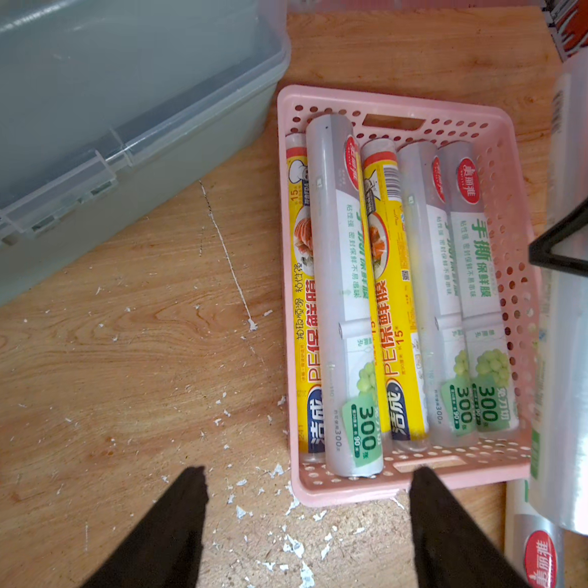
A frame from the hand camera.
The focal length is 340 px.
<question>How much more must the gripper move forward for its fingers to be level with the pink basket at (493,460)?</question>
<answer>approximately 14 centimetres</answer>
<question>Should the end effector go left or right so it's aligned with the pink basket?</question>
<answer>right</answer>
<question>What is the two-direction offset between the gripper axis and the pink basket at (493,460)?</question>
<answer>17 centimetres right; 17 centimetres down</answer>
